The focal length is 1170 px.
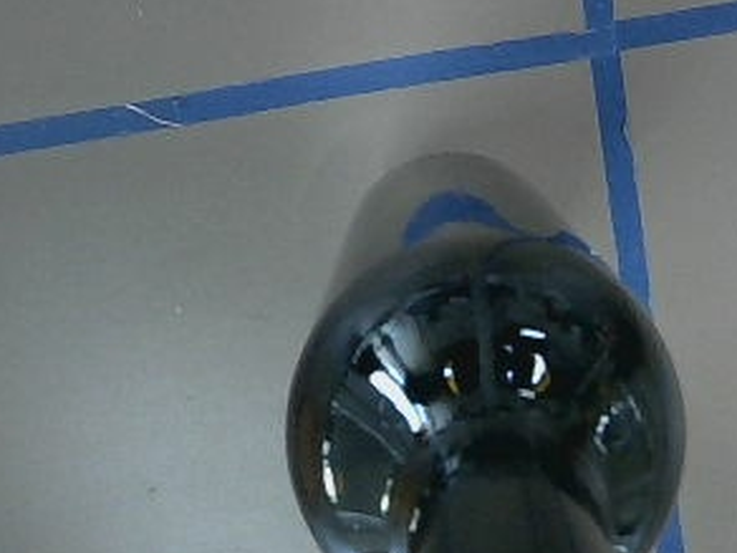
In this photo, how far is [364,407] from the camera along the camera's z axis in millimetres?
206

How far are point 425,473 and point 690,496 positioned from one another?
243 millimetres

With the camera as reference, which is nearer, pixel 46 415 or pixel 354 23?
pixel 354 23

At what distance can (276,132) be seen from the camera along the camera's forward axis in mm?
391

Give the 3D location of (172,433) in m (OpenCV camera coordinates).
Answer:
(-0.067, 0.054, 0.411)

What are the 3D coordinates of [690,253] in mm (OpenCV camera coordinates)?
(109, -8, 393)

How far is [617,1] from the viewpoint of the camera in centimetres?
38.0

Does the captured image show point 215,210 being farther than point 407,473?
Yes

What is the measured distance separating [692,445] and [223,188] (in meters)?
0.184

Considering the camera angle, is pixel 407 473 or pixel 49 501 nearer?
pixel 407 473

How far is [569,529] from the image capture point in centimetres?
15.6

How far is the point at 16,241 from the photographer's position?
40.1 centimetres

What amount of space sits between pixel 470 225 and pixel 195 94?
179 millimetres

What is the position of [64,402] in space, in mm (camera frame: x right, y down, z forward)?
(-104, 43, 410)

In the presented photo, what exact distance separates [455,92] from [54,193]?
5.44 inches

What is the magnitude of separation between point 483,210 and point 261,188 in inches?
5.22

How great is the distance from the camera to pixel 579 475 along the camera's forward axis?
0.181 meters

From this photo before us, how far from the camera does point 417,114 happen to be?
1.273ft

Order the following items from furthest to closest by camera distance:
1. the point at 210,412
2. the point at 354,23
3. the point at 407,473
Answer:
the point at 210,412
the point at 354,23
the point at 407,473

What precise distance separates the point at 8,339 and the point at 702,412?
23.9 centimetres

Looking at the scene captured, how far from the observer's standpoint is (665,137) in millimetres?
387

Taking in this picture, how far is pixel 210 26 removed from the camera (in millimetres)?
386

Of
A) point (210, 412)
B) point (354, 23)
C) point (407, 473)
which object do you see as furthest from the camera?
point (210, 412)
